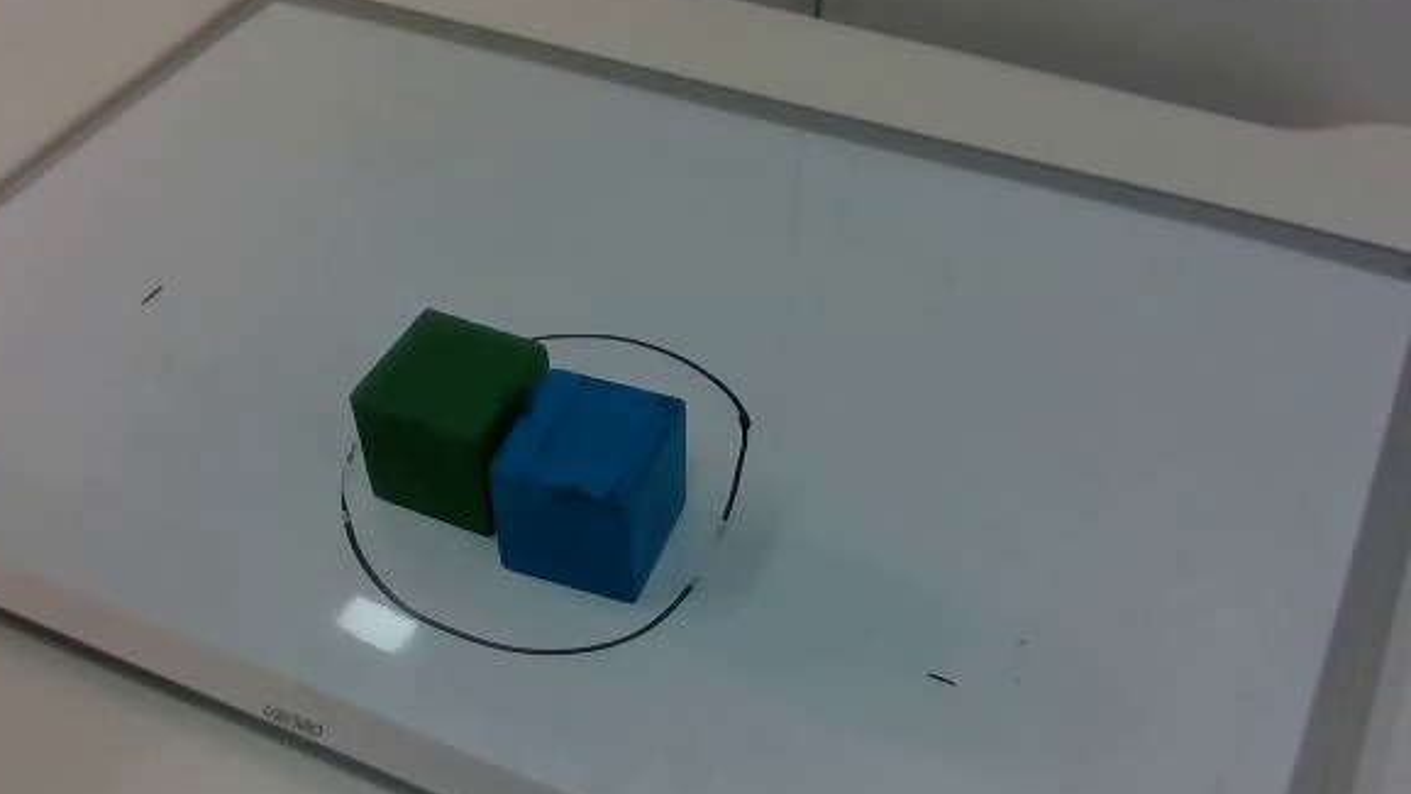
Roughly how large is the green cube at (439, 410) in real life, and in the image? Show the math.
True size ≈ 6.6 cm
Edges: (408, 507), (468, 321)
Size in the image = √((468 - 408)² + (507 - 321)²) = 195 px
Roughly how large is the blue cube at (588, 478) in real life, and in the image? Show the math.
True size ≈ 6.7 cm
Edges: (561, 582), (614, 384)
Size in the image = √((614 - 561)² + (582 - 384)²) = 205 px
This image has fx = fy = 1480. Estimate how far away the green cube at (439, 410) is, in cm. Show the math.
Depth = focal length × true size / size in the image = 1480 × 6.6 / 195 = 50.1 cm
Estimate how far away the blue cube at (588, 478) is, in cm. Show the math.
Depth = focal length × true size / size in the image = 1480 × 6.7 / 205 = 48.4 cm
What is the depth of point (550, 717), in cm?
45.9
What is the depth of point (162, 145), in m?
0.68
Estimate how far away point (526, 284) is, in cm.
59.8
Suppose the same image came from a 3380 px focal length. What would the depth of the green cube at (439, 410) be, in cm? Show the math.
Depth = focal length × true size / size in the image = 3380 × 6.6 / 195 = 114.4 cm
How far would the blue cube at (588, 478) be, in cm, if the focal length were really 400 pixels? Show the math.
Depth = focal length × true size / size in the image = 400 × 6.7 / 205 = 13.1 cm
